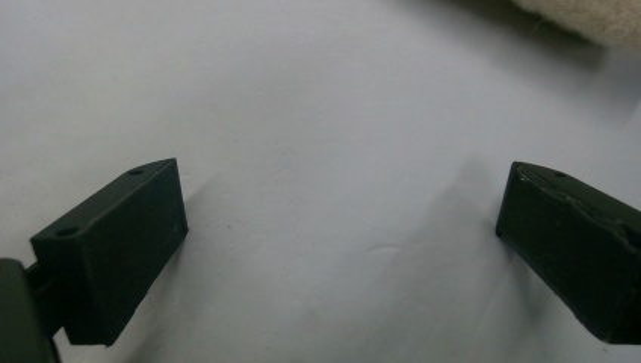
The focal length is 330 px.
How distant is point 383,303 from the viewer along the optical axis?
0.293 feet

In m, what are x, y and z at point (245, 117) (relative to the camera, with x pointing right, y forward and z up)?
(-0.026, 0.113, 0.022)

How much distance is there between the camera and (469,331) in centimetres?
8.7

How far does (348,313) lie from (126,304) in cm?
5.3

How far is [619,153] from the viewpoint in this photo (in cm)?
11.2

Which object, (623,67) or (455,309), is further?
(623,67)

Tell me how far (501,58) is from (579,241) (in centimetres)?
9.1

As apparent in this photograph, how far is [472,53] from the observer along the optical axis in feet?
0.422

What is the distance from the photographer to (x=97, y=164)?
10.4 cm

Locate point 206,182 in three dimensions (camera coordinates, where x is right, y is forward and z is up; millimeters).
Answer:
(-36, 103, 0)

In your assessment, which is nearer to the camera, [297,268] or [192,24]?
[297,268]

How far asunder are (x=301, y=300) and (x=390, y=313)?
0.024 metres

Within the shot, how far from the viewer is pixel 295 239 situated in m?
0.096

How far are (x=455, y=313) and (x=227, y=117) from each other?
9.3 centimetres

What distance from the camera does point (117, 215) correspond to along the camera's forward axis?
0.063 m

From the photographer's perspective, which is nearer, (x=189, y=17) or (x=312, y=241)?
(x=312, y=241)

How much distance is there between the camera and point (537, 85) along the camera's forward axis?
0.123 metres

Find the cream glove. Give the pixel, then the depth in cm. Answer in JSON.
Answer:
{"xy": [597, 18], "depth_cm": 11.7}
